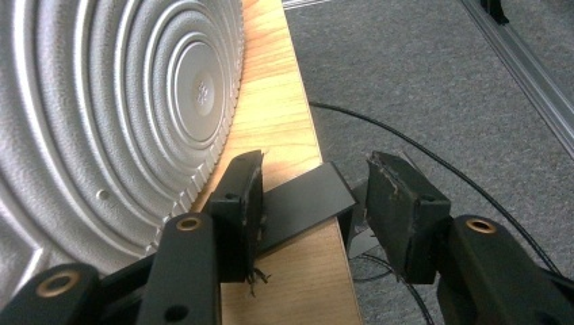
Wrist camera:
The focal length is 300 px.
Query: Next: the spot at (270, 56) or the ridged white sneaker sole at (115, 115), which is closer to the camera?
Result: the ridged white sneaker sole at (115, 115)
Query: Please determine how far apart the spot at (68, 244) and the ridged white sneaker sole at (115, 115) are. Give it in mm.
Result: roughly 32 millimetres
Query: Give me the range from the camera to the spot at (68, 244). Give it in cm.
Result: roughly 7 centimetres
